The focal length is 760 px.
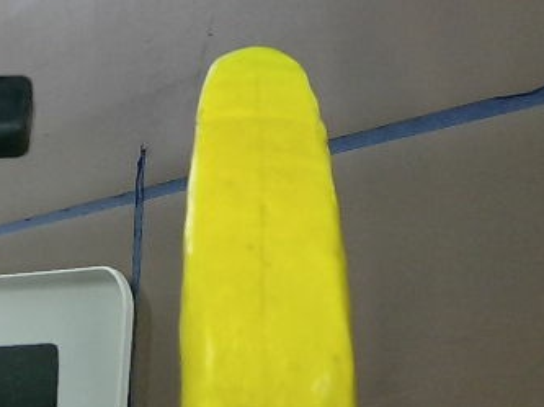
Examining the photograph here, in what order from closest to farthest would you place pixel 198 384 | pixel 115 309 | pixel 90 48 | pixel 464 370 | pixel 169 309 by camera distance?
pixel 198 384 < pixel 464 370 < pixel 169 309 < pixel 115 309 < pixel 90 48

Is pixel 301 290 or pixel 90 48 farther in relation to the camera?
pixel 90 48

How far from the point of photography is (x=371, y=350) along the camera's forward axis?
0.420 m

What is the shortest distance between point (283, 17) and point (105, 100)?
202 millimetres

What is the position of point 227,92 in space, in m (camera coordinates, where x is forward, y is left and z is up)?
(0.144, 0.008, 0.021)

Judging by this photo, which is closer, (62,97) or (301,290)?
(301,290)

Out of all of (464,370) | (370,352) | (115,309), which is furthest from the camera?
(115,309)

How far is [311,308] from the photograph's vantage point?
0.124 metres

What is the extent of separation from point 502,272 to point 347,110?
0.133 m

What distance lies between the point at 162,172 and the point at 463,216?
0.248 m

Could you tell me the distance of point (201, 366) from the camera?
0.397 ft

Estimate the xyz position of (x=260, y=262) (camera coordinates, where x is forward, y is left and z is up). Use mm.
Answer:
(126, 2, -10)

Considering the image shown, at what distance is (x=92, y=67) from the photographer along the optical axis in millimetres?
658

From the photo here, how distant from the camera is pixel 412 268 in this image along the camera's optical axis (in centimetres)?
41.2

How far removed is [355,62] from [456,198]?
109mm

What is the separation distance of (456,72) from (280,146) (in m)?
0.296

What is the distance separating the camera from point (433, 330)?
15.67 inches

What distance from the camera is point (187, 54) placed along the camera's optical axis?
57.0cm

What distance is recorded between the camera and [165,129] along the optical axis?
572 millimetres

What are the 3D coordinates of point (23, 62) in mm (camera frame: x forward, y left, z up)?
(750, 256, 144)

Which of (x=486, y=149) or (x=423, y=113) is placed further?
(x=423, y=113)

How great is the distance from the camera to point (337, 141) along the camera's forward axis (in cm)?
45.9

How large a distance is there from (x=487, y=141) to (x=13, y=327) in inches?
18.04
